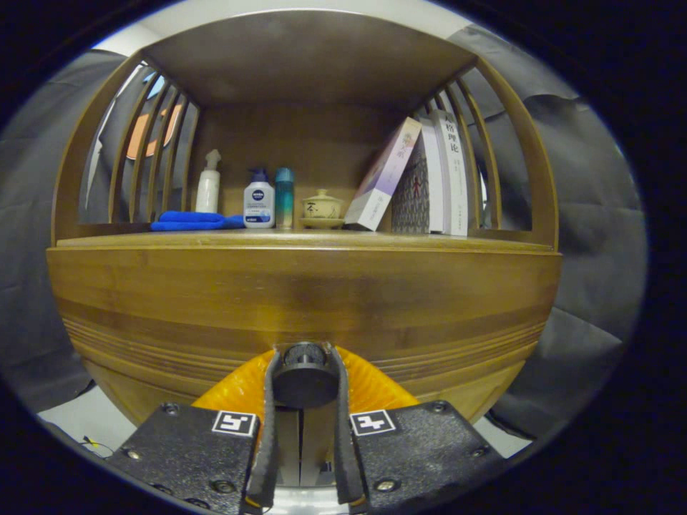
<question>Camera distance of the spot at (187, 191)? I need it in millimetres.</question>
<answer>395 mm.</answer>
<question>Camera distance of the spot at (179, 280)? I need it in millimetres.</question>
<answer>112 mm.</answer>
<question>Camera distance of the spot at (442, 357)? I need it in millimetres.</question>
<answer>152 mm.</answer>
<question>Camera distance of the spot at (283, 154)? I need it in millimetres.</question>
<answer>440 mm.</answer>
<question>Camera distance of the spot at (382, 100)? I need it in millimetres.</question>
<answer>419 mm.</answer>
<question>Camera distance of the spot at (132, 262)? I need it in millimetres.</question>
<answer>103 mm.</answer>
